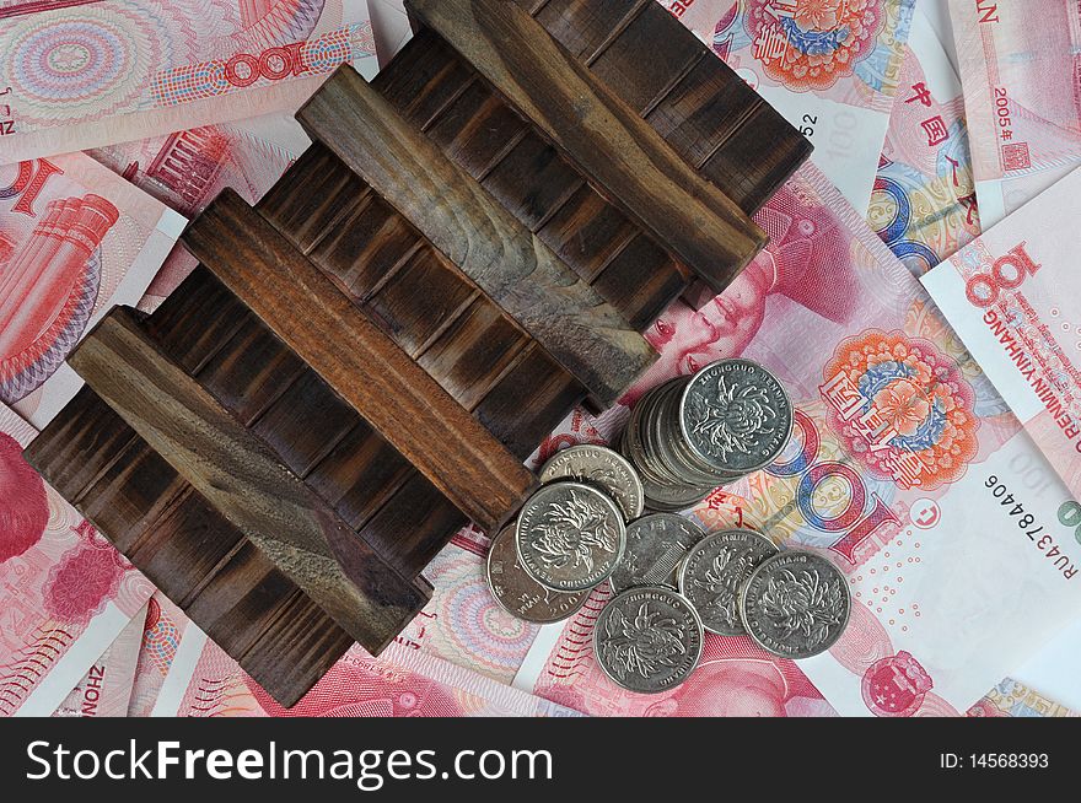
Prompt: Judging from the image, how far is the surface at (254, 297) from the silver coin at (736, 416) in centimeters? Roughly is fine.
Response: The straight-line distance between the surface at (254, 297) and the silver coin at (736, 416) is 11 centimeters.

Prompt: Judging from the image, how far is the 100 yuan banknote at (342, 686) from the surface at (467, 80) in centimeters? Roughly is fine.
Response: The straight-line distance between the 100 yuan banknote at (342, 686) and the surface at (467, 80) is 15 centimeters.

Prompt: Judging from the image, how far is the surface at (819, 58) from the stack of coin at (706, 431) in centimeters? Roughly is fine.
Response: The straight-line distance between the surface at (819, 58) and the stack of coin at (706, 431) is 10 centimeters.

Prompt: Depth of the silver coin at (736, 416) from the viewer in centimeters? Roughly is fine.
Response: Looking through the camera, the silver coin at (736, 416) is about 29 centimeters away.

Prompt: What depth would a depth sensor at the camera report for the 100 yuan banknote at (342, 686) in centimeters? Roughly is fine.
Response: The 100 yuan banknote at (342, 686) appears at a camera distance of 31 centimeters.

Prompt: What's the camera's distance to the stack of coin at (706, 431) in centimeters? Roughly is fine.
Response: Seen from the camera, the stack of coin at (706, 431) lies at a depth of 29 centimeters.

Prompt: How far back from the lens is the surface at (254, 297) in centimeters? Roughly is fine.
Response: Looking through the camera, the surface at (254, 297) is about 24 centimeters away.

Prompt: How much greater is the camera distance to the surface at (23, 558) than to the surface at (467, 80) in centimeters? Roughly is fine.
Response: Along the depth axis, the surface at (23, 558) lies beyond the surface at (467, 80) by 6 centimeters.

